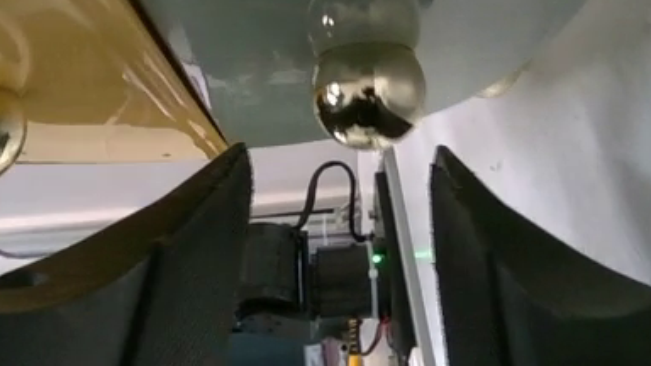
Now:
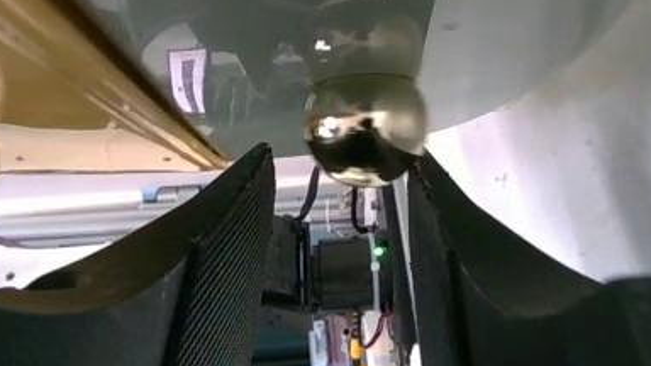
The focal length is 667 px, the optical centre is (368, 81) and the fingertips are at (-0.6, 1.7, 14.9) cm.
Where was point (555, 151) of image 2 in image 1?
[545, 132]
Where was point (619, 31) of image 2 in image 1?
[595, 5]
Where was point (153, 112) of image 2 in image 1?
[176, 89]
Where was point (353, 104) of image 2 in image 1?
[356, 70]
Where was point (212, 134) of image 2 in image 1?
[219, 124]
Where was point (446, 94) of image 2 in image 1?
[442, 67]
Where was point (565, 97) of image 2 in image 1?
[549, 78]
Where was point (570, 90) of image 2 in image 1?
[554, 71]
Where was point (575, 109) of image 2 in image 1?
[560, 88]
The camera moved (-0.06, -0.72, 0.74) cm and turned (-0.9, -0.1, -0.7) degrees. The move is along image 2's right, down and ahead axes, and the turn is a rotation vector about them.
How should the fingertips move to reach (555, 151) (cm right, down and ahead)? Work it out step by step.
Same point in image 1: (545, 132)
Lens distortion: small
With the camera's turn undone = (545, 132) rotated by (0.9, 0.1, 0.7) degrees = (545, 124)
Disparity in y = 124 - 151 = -27 px
Pixels from centre = 124 - 81 = 43 px
Depth = (focal length * move down - pixels from centre * move ahead) / disparity = (667 * (-0.72) - 43 * 0.74) / (-27) = (-480.24 - 31.82) / (-27) = -512.06 / (-27) = 19.0 cm
Right of the camera = (x - centre x) * depth / focal length = (555 - 368) * 19.0 / 667 = 5.3 cm
Down from the camera = (y - centre y) * depth / focal length = (151 - 81) * 19.0 / 667 = 2.0 cm
From the fingertips = (right, down, depth) - fingertips = (5.3, 2.0, 19.0) - (-0.6, 1.7, 14.9) = (5.9, 0.3, 4.1) cm
Between the fingers? no
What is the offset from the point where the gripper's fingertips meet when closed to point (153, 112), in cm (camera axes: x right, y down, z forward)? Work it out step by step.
Same point in image 1: (176, 89)
Lens distortion: small
With the camera's turn undone = (176, 89) rotated by (0.9, 0.1, 0.7) degrees = (177, 76)
Disparity in y = 76 - 112 = -36 px
Pixels from centre = 76 - 81 = -5 px
Depth = (focal length * move down - pixels from centre * move ahead) / disparity = (667 * (-0.72) - (-5) * 0.74) / (-36) = (-480.24 - (-3.7)) / (-36) = -476.54 / (-36) = 13.2 cm
Right of the camera = (x - centre x) * depth / focal length = (153 - 368) * 13.2 / 667 = -4.3 cm
Down from the camera = (y - centre y) * depth / focal length = (112 - 81) * 13.2 / 667 = 0.6 cm
From the fingertips = (right, down, depth) - fingertips = (-4.3, 0.6, 13.2) - (-0.6, 1.7, 14.9) = (-3.7, -1.1, -1.7) cm
Between the fingers? no
